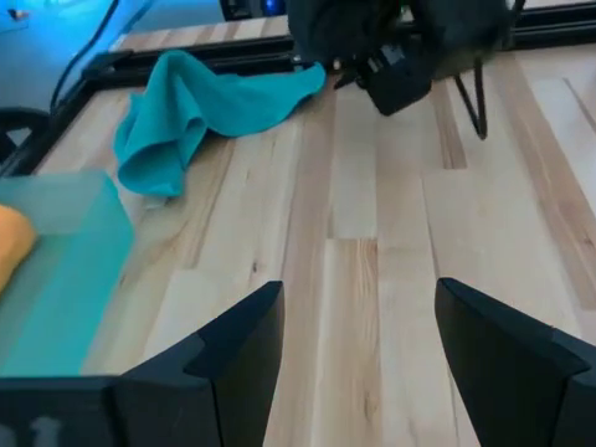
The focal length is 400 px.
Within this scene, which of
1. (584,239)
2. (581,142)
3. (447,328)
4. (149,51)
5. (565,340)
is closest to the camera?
(565,340)

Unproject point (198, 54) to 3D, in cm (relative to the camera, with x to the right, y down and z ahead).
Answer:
(-14.6, -24.9, 59.9)

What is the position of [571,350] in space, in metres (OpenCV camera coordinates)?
(0.044, 0.021, 0.062)

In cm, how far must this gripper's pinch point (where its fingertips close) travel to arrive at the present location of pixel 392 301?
19.9

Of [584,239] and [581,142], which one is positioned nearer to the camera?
[584,239]

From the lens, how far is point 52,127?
1.739 ft

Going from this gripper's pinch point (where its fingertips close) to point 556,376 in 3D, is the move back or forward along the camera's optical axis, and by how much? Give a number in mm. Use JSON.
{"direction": "back", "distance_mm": 52}

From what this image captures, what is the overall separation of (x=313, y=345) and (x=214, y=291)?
9.8cm

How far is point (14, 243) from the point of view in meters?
0.378

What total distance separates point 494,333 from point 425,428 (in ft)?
0.648

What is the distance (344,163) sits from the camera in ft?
1.343

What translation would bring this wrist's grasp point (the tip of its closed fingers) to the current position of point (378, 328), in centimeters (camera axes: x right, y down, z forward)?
(4.1, 5.5, 17.5)

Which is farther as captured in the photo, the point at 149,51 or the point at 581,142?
the point at 149,51

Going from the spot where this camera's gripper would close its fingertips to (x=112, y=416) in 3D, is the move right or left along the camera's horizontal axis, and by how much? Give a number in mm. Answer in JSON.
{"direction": "left", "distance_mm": 33}

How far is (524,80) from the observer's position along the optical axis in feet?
1.477

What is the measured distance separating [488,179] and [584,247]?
0.098 meters

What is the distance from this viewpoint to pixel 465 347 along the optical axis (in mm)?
85

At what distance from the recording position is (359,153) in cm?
41.6

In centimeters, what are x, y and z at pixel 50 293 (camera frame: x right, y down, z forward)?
(-17.0, 4.8, 28.4)

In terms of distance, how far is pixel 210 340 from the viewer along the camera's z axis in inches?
2.79

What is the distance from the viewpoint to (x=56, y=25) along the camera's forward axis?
3.022 meters

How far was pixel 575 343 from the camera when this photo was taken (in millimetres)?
65

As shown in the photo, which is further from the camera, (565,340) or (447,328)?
(447,328)

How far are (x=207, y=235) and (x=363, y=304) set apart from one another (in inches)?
6.31

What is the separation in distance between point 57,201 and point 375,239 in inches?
11.54

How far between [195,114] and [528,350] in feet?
1.348

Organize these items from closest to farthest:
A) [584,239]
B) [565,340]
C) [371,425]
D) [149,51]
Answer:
[565,340] < [371,425] < [584,239] < [149,51]
